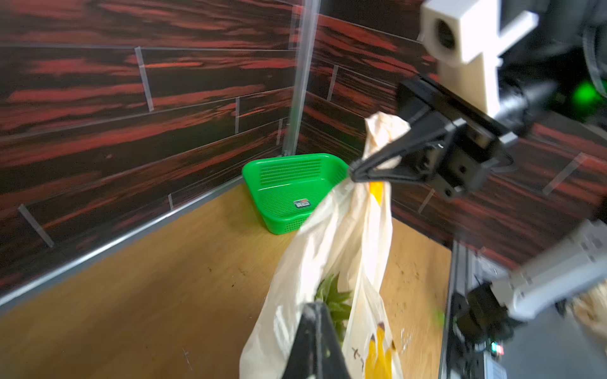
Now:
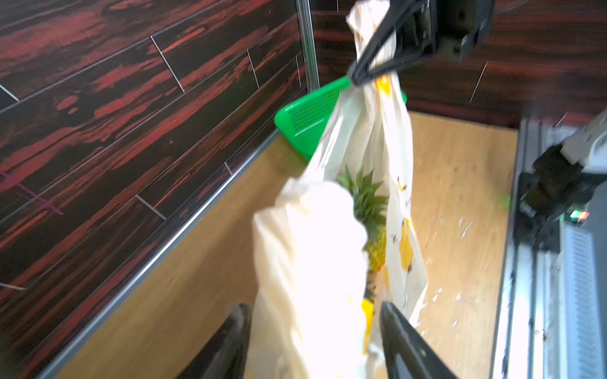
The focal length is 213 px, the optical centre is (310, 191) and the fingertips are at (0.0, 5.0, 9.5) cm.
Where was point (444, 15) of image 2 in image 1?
[447, 158]
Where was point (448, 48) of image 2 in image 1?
[441, 185]
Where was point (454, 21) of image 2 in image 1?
[453, 167]
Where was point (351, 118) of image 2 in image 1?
[341, 213]
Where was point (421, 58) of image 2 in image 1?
[416, 181]
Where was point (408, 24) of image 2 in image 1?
[417, 152]
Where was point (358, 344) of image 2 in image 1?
out of view
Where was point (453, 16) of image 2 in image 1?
[454, 163]
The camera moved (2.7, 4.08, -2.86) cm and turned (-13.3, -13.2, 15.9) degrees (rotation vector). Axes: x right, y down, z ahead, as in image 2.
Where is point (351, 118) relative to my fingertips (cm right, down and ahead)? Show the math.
Same point in image 1: (341, 213)
Lens distortion: small, but non-square pixels can throw off triangulation
Depth: about 22.3 cm
Right of the camera: about 4.2 cm
Down from the camera: about -7.2 cm
Offset = (right, down, depth) - fingertips = (4.2, -7.2, 22.3) - (0.0, 5.0, 9.5) = (4.2, -12.2, 12.8) cm
Between the fingers? no
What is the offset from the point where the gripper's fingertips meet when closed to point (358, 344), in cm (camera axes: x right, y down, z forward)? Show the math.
Same point in image 1: out of view, so can't triangulate
Depth: about 9.0 cm
Right of the camera: about 2.0 cm
Down from the camera: about 6.0 cm
Offset = (right, down, depth) - fingertips = (2.0, 6.0, 9.0) - (0.0, 5.0, 9.5) = (2.0, 1.0, -0.5) cm
Between the fingers? yes
